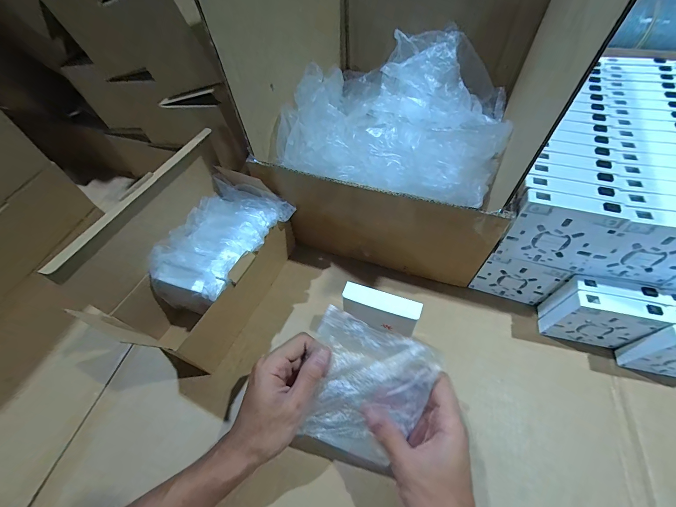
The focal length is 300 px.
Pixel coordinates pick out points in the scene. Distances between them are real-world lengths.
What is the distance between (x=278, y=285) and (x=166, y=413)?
0.20m

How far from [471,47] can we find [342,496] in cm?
60.6

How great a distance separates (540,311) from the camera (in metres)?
0.40

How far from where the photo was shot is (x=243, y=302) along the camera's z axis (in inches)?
15.85

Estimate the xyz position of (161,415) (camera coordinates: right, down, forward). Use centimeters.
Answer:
(-20.2, 18.5, 34.8)

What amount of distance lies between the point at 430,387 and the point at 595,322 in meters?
0.22

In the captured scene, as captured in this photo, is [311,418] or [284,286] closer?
[311,418]

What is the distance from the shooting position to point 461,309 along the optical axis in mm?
415

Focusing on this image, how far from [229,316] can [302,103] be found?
0.29 meters

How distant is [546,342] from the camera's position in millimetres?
386

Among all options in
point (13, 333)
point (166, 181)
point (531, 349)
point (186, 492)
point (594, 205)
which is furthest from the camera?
point (13, 333)

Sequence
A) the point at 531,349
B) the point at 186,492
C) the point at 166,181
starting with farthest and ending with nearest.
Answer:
the point at 531,349 → the point at 166,181 → the point at 186,492

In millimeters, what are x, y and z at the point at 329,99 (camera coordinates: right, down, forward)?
(-14, -244, 482)

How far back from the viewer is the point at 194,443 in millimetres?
339

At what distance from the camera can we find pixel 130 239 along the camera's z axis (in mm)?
492

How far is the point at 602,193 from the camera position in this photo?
0.966ft

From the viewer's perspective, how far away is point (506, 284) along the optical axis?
403 mm

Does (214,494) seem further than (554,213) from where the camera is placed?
No

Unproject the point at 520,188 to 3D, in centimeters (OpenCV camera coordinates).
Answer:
(18.9, -6.7, 31.4)

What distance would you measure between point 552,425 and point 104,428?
49.6 cm

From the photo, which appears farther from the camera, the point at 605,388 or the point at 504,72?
the point at 504,72

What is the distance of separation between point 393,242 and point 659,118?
338 mm

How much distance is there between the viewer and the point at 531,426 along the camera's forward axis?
333mm
